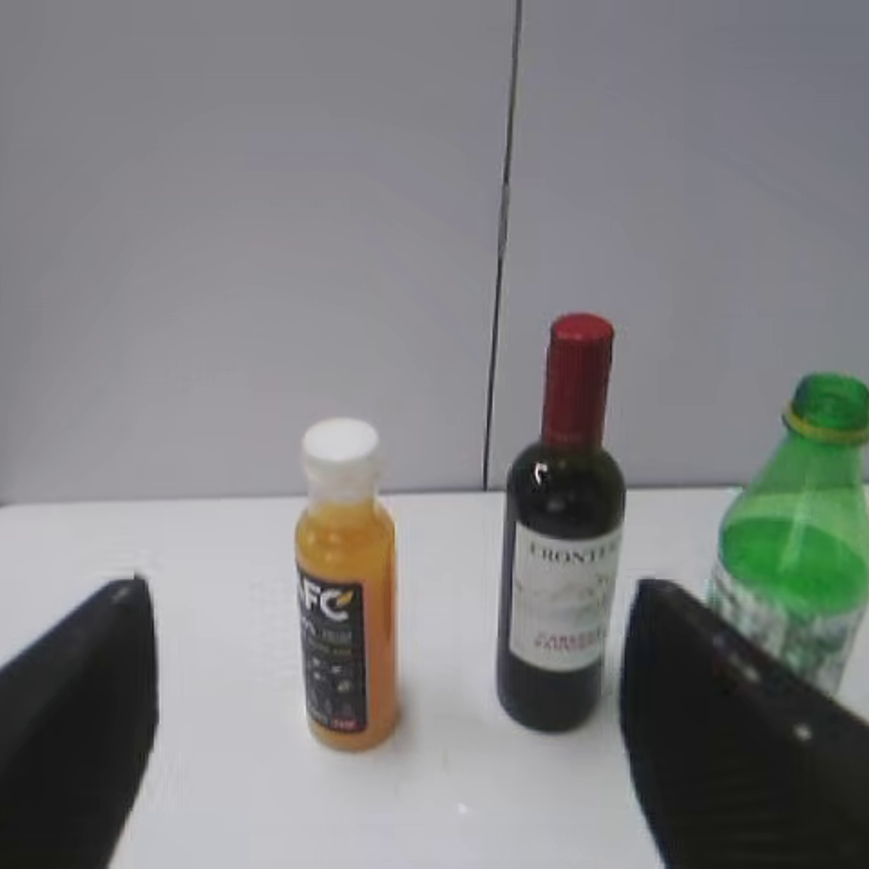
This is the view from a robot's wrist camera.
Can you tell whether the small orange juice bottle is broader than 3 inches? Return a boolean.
False
